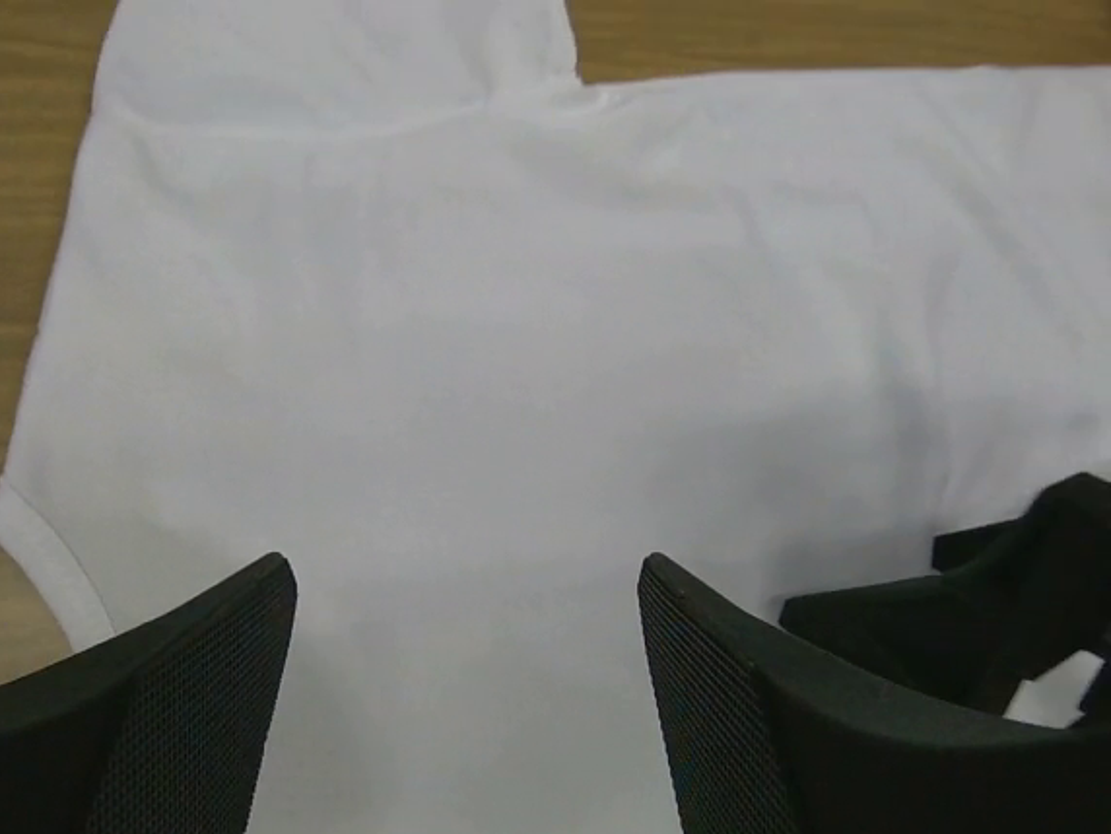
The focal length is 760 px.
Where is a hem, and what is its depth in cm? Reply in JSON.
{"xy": [20, 529], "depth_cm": 23.7}
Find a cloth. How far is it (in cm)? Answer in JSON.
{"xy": [436, 319], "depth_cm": 28.5}
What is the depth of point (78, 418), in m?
0.246
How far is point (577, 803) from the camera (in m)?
0.269
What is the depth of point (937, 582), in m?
0.215
